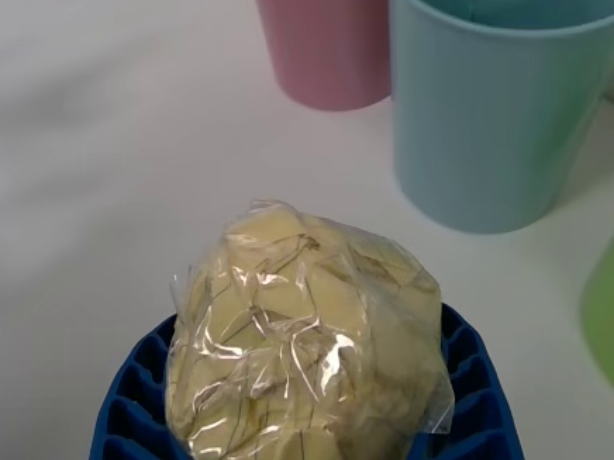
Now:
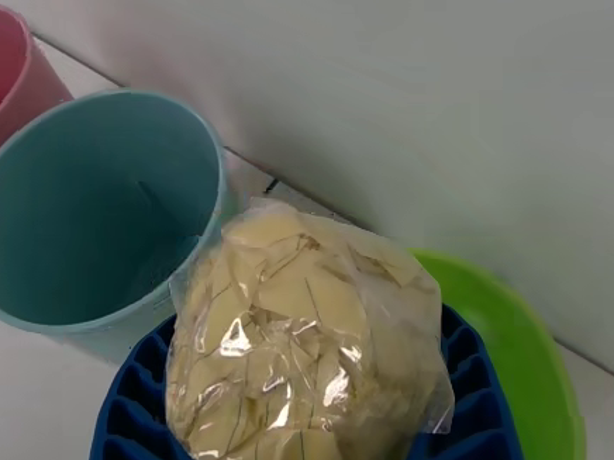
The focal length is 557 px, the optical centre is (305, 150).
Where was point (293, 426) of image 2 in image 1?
moved
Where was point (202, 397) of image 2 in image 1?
moved
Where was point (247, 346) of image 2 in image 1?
moved
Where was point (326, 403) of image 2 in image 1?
moved
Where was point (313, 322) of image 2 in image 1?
moved
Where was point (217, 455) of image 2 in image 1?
moved
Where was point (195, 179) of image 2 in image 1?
[545, 4]
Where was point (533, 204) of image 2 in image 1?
out of view
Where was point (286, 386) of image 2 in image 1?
moved
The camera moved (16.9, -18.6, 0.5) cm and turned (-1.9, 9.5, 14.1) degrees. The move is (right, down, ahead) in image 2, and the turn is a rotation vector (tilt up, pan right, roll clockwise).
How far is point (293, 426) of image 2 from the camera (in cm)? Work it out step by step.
Match in image 1: it moved, so can't triangulate
Depth: about 9.1 cm
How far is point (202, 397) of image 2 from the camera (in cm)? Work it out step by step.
Match in image 1: it moved, so can't triangulate
Depth: about 9.7 cm
